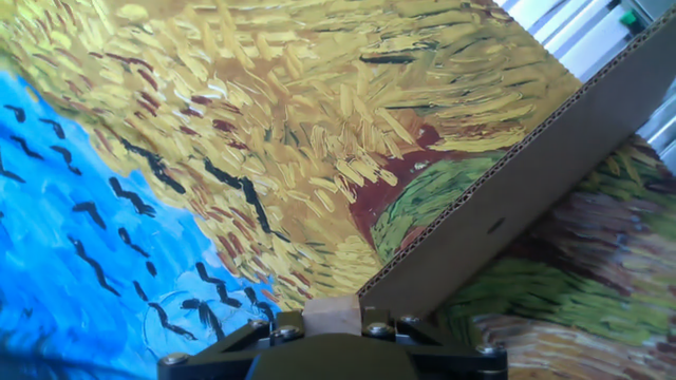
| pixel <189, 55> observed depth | 560 mm |
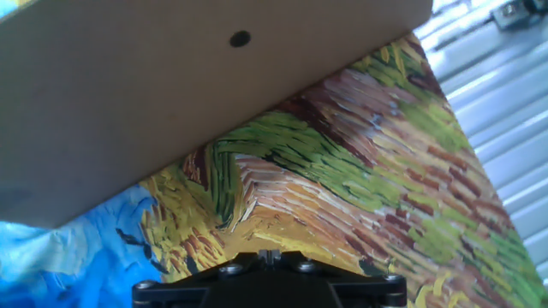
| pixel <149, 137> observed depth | 447 mm |
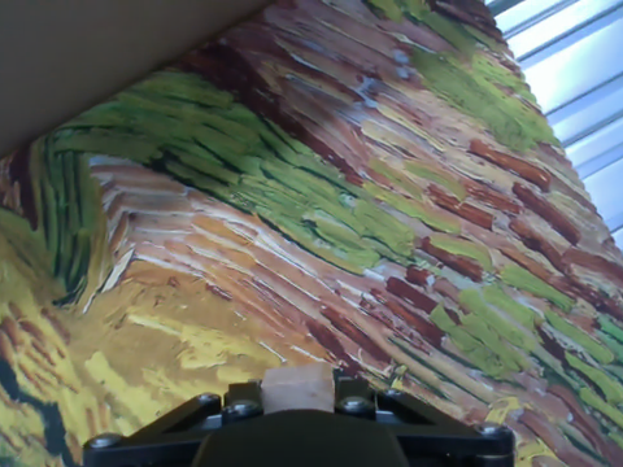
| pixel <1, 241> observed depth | 402 mm |
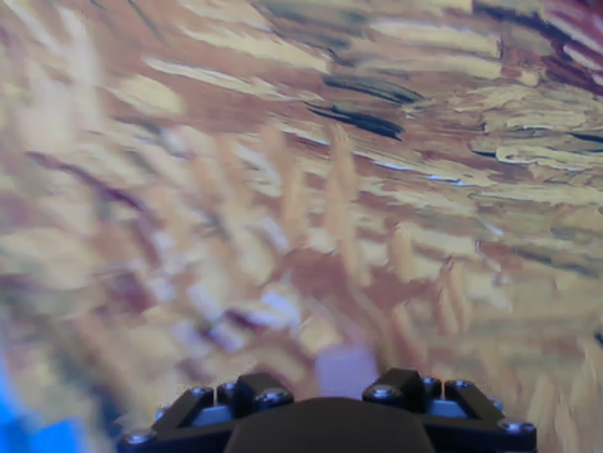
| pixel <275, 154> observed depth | 309 mm |
